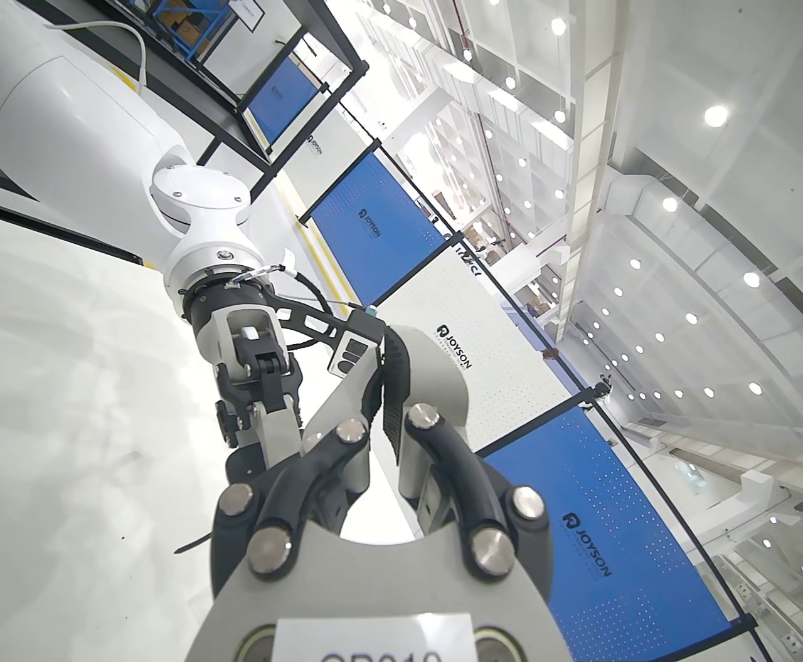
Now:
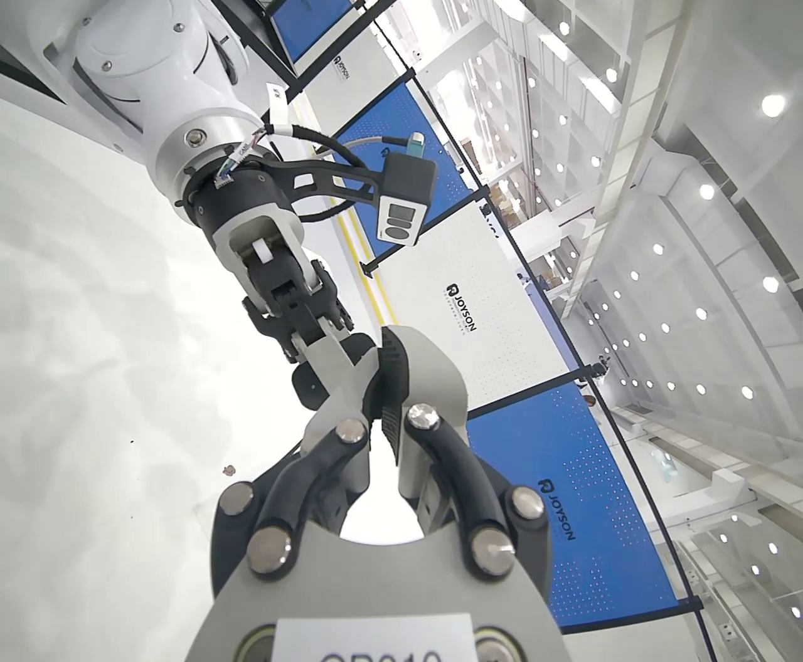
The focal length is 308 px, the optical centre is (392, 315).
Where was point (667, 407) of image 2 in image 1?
[680, 416]
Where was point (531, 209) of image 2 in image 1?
[507, 244]
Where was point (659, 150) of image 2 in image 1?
[617, 174]
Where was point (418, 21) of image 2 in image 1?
[380, 95]
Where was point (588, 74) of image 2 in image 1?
[538, 119]
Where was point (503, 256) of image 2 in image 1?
[486, 292]
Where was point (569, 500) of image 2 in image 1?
[598, 532]
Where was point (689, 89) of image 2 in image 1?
[633, 117]
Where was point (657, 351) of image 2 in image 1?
[657, 361]
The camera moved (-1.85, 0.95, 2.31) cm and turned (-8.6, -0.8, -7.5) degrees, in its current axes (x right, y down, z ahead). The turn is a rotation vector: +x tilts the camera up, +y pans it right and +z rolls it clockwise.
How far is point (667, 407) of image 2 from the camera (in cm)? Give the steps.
In image 1: (680, 416)
Lens distortion: too large to triangulate
Estimated depth: about 510.3 cm
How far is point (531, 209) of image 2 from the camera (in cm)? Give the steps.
In image 1: (507, 244)
Lens distortion: small
Corrected for the turn = (507, 244) rotated by (8.6, 0.8, 7.5) degrees = (529, 210)
Disparity in x = 529 - 531 = -2 px, too small to triangulate
Estimated depth: about 549.9 cm
